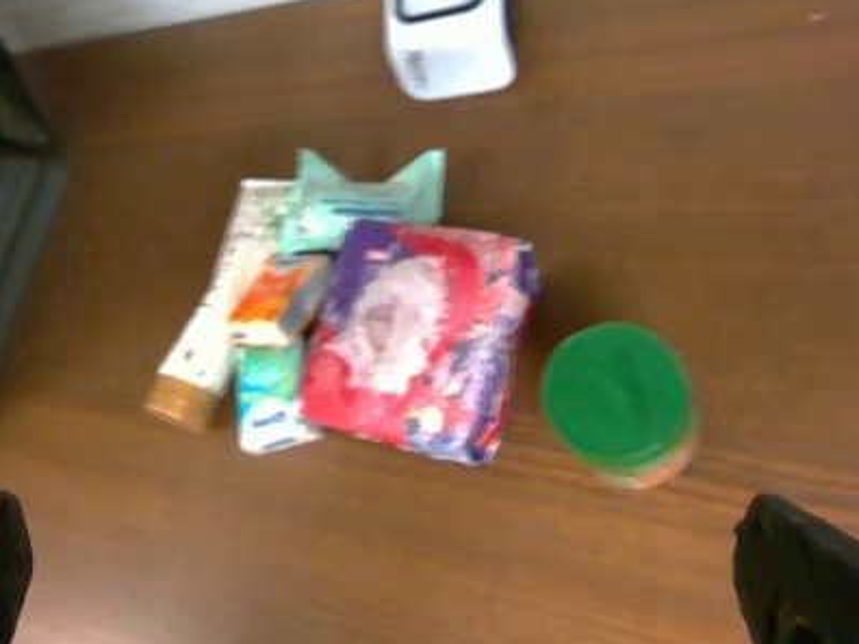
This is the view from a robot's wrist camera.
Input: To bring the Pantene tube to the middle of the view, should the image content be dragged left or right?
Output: right
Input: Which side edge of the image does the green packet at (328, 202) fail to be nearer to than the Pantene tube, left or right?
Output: left
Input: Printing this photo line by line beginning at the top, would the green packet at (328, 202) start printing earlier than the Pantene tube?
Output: yes
